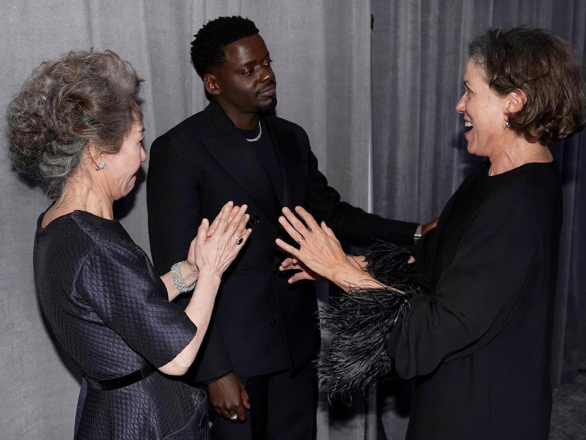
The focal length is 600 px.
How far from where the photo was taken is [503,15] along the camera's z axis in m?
2.78

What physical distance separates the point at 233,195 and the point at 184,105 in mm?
495

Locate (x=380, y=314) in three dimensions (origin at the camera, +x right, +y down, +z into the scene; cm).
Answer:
(22, 23, 149)

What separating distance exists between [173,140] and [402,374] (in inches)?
36.9

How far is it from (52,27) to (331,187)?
109 centimetres

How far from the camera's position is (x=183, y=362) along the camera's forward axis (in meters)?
1.31

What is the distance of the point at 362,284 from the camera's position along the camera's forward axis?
1.57 meters

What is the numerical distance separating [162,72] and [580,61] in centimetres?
131

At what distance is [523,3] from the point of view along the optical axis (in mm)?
2823

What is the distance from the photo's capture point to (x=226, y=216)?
1485mm

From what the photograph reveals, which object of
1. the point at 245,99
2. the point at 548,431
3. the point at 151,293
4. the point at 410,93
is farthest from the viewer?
the point at 410,93

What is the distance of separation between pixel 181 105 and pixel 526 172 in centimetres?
122

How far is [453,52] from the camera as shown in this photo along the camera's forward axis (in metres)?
2.66

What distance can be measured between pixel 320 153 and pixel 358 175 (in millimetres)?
201

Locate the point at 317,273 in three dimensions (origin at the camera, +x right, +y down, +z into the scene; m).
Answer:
(0.07, 0.15, 1.70)

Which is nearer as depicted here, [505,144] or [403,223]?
[505,144]

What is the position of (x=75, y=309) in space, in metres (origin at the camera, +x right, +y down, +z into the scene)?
(-0.47, 0.20, 1.30)

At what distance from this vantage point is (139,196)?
6.91 feet

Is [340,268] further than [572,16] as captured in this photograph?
No

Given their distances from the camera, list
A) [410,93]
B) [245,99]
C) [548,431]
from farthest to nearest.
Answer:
[410,93]
[245,99]
[548,431]

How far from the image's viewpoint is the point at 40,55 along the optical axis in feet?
6.03

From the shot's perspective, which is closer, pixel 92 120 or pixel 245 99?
pixel 92 120

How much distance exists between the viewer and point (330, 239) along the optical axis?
166cm
